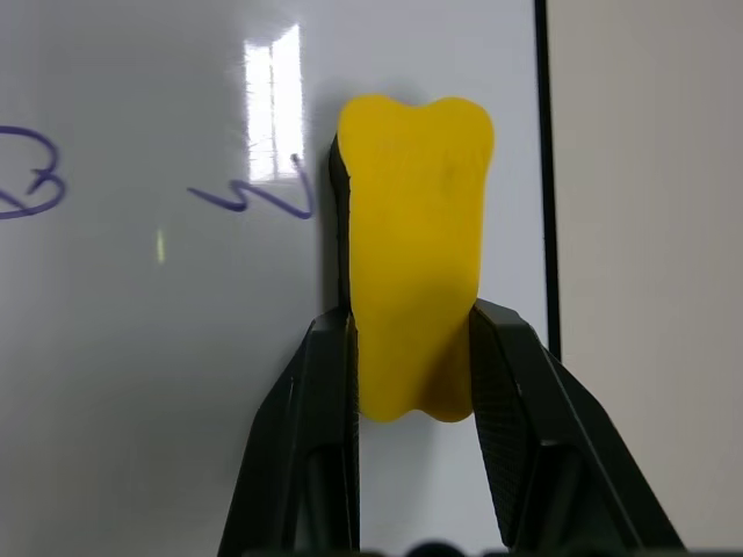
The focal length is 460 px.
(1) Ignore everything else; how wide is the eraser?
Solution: 0.028 metres
